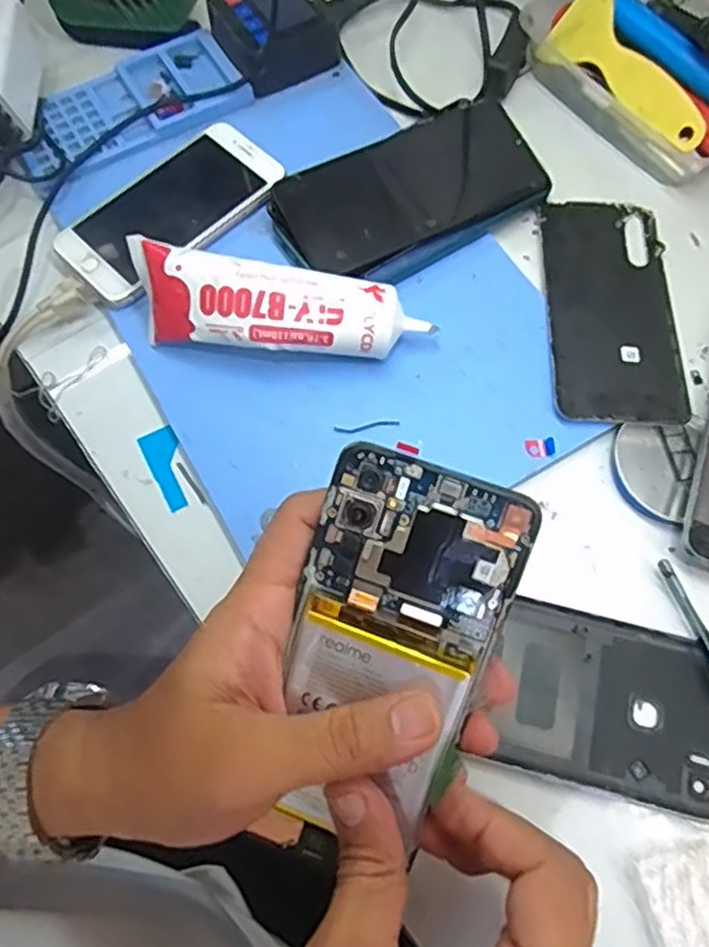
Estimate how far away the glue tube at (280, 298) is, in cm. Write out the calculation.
Endpoints: (136, 270), (436, 329)
Actual size ≈ 16.3 cm
Size in pixels = √((436 - 136)² + (329 - 270)²) = 306 px
Focal length ≈ 680 px
Depth = focal length × actual size / size in pixels = 680 × 16.3 / 306 = 36.2 cm
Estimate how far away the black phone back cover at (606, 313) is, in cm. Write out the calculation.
Endpoints: (605, 203), (624, 423)
Actual size ≈ 12.7 cm
Size in pixels = √((624 - 605)² + (423 - 203)²) = 221 px
Depth = focal length × actual size / size in pixels = 680 × 12.7 / 221 = 39.1 cm
